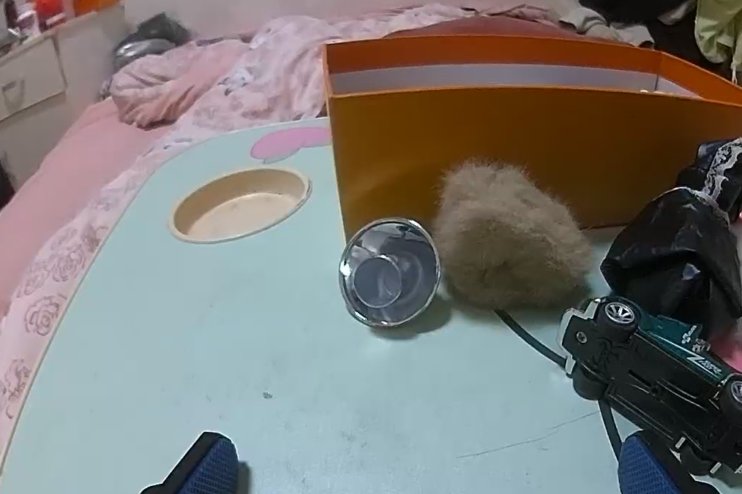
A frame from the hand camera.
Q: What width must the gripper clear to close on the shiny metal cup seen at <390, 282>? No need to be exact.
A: 3 cm
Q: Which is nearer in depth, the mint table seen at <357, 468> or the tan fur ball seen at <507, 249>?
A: The mint table
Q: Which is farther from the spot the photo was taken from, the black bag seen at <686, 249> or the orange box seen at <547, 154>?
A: The orange box
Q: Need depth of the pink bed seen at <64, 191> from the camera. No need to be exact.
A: 59 cm
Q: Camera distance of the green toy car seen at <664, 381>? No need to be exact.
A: 11 cm
